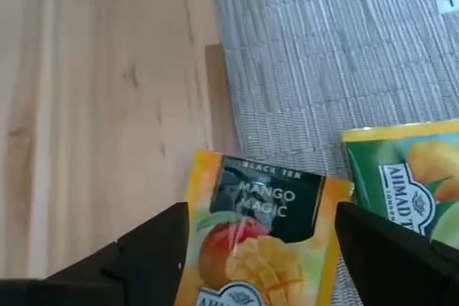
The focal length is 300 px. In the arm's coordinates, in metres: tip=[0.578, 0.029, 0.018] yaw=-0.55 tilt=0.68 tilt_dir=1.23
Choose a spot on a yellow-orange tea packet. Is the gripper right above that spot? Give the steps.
Yellow-orange tea packet: at (257, 283)
Spot straight below the gripper: (270, 216)
Gap right in the picture ~ -0.006 m
Gap up in the picture ~ -0.023 m
Picture right, in the arm's axes = (cos(yaw), sin(yaw)) = (cos(-0.55), sin(-0.55)) = (0.853, -0.523)
Picture up, in the arm's axes = (-sin(yaw), cos(yaw)) = (0.523, 0.853)
Move = gap right * picture right + gap up * picture up = -0.006 * (0.853, -0.523) + (-0.023) * (0.523, 0.853) = (-0.017, -0.016) m
Goal = tip + move = (0.578, 0.029) + (-0.017, -0.016) = (0.561, 0.013) m
Length of the move = sqrt((-0.017)**2 + (-0.016)**2) = 0.023 m
Lined up (within 0.02 m)? 0.023 >= 0.02, so no
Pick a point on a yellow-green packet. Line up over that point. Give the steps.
Yellow-green packet: at (444, 173)
Spot straight below the gripper: (270, 216)
Gap right in the picture ~ 0.063 m
Gap up in the picture ~ 0.015 m
Picture right, in the arm's axes = (cos(yaw), sin(yaw)) = (cos(-0.55), sin(-0.55)) = (0.853, -0.523)
Picture up, in the arm's axes = (-sin(yaw), cos(yaw)) = (0.523, 0.853)
Move = gap right * picture right + gap up * picture up = 0.063 * (0.853, -0.523) + 0.015 * (0.523, 0.853) = (0.062, -0.020) m
Goal = tip + move = (0.578, 0.029) + (0.062, -0.020) = (0.640, 0.009) m
Length of the move = sqrt(0.062**2 + (-0.020)**2) = 0.065 m
Lined up before the move (within 0.02 m)? 0.065 >= 0.02, so no
